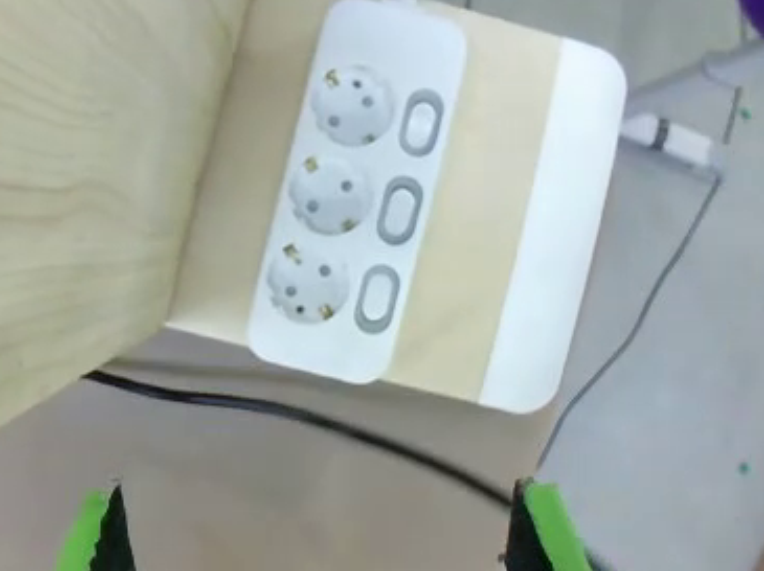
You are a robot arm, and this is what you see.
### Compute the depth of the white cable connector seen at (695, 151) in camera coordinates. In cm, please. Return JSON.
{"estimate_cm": 129.1}

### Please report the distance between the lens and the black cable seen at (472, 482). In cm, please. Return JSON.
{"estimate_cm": 44.3}

